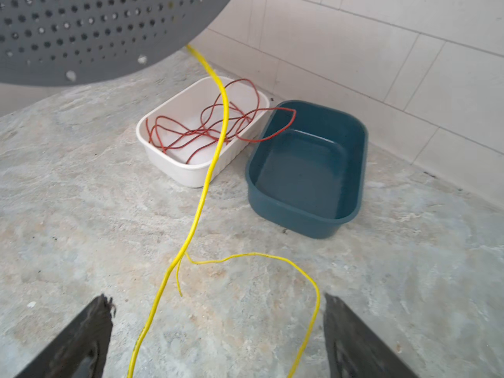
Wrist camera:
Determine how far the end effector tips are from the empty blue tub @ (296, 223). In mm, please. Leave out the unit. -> 298
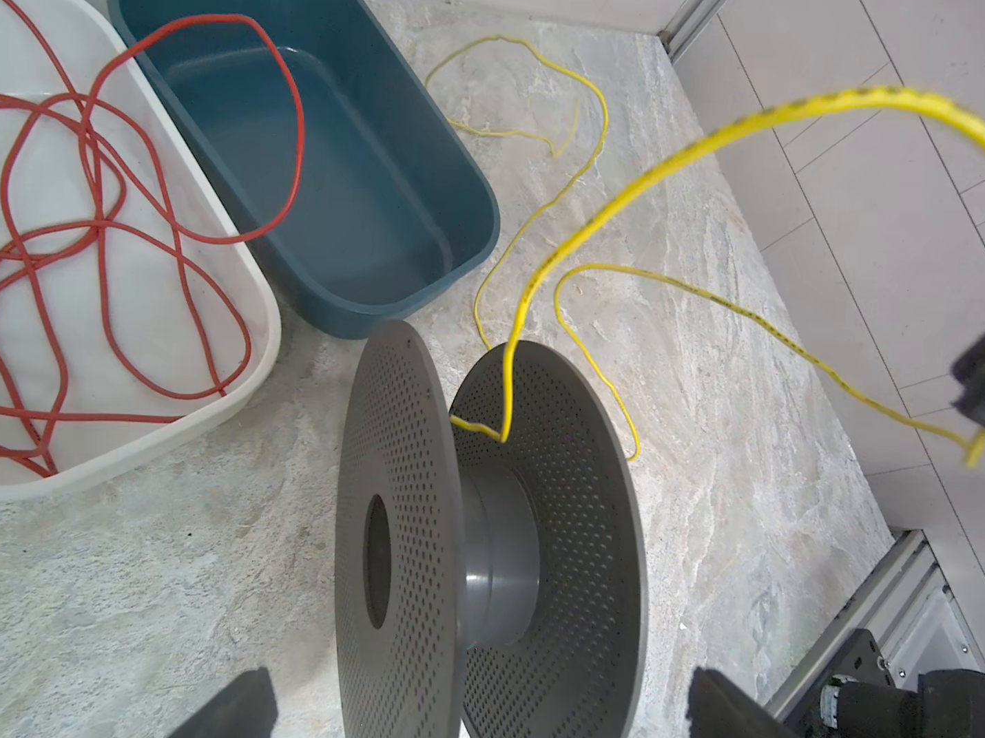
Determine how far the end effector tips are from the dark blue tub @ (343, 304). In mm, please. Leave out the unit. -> 224
